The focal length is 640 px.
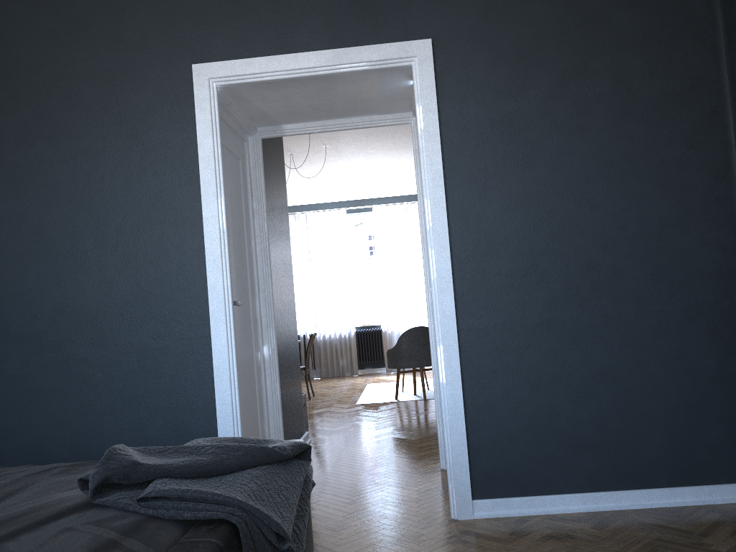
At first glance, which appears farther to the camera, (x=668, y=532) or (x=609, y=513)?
(x=609, y=513)

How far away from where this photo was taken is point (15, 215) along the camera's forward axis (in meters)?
3.19

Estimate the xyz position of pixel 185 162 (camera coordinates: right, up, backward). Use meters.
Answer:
(-0.90, 0.61, -3.14)

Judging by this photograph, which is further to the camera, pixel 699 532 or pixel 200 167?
pixel 200 167

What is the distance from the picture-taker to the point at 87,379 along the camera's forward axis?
3.13 m

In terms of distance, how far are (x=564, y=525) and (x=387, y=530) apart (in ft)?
2.56

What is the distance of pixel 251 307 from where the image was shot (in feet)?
12.6

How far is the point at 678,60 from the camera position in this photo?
300cm

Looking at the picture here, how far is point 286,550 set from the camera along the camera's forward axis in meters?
1.47

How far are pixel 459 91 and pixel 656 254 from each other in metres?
1.20

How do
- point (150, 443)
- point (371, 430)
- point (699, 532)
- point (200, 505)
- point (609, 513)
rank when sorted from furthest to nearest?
point (371, 430) → point (150, 443) → point (609, 513) → point (699, 532) → point (200, 505)

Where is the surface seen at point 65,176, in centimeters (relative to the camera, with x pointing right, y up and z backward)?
(-151, 55, -318)

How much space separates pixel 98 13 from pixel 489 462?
9.60 ft

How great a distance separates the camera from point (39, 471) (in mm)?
1860

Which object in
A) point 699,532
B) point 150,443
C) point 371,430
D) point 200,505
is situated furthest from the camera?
point 371,430

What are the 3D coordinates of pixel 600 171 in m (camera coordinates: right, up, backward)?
(1.10, 0.54, -3.00)

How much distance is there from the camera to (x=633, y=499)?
292cm

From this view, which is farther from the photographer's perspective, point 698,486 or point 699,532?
point 698,486

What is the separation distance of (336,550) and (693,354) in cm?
184

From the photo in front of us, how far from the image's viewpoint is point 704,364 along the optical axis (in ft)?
9.65

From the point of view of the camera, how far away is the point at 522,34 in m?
3.06

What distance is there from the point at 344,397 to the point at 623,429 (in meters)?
5.14

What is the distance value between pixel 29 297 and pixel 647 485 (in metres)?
3.10
